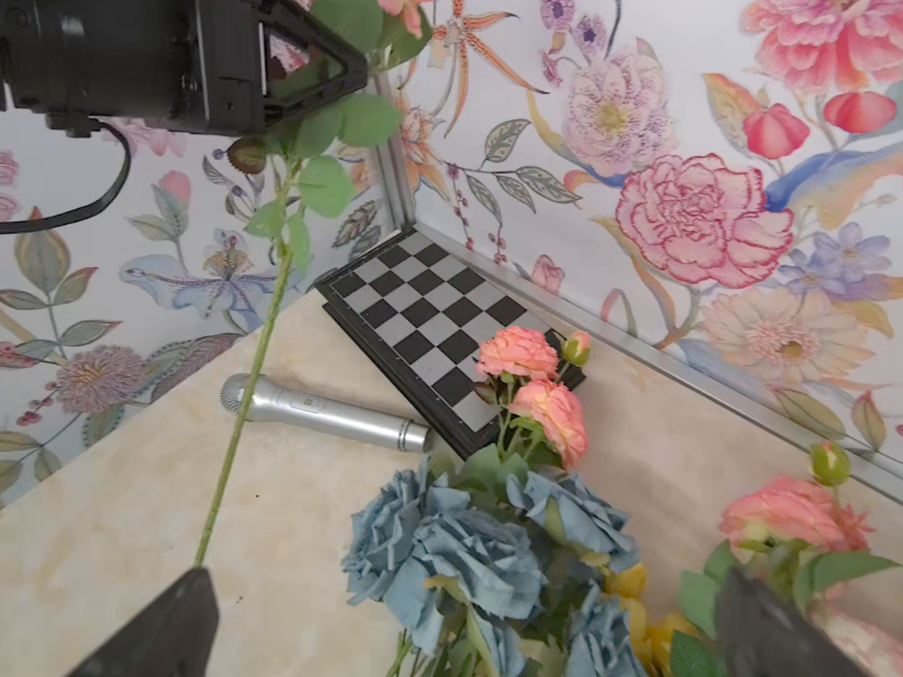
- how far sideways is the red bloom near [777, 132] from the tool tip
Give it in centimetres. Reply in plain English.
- Measured left/right from the fingertips, the red bloom near [777, 132] sits 23.4cm to the right.
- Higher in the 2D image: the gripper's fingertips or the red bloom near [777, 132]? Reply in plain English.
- In the 2D image, the red bloom near [777, 132] appears higher than the gripper's fingertips.
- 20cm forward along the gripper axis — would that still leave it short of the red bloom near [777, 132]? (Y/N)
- Y.
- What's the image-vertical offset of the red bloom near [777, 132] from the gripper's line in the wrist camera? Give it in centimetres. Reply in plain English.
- In the gripper frame, the vertical correction needed to align with the red bloom near [777, 132] is 3.1cm up.
